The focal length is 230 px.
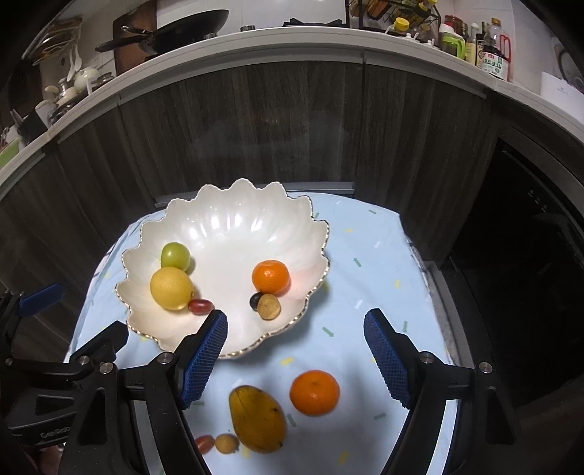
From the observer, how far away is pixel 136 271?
10.24 inches

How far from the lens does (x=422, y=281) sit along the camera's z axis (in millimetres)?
272

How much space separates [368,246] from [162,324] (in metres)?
0.308

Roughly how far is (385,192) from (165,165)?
1.973 ft

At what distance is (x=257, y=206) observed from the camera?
1.154 ft

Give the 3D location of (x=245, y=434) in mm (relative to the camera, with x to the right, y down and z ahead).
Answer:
(-44, 162, 148)

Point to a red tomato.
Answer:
(204, 442)

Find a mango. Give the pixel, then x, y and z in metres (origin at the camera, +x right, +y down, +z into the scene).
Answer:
(257, 418), at (-0.034, 0.148, 0.159)

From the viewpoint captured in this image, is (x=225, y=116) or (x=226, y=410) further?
(x=225, y=116)

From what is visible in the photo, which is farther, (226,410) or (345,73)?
(345,73)

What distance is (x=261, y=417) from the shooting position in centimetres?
16.0

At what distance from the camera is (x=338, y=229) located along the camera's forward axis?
1.187 feet

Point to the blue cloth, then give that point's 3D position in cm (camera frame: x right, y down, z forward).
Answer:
(365, 263), at (10.0, 1.7, 31.1)

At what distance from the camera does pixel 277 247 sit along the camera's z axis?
0.333m

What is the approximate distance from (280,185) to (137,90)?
0.451m

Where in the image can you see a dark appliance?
[529, 238]

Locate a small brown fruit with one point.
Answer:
(226, 443)

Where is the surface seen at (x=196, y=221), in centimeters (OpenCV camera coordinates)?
(-16.3, -5.1, 34.7)

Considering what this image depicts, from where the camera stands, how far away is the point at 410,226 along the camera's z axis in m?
0.660

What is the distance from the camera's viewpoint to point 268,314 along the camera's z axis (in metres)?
0.240

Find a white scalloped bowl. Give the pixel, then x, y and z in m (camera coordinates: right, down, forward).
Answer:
(233, 216), at (-0.100, -0.058, 0.357)

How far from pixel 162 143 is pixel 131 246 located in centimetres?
27.9
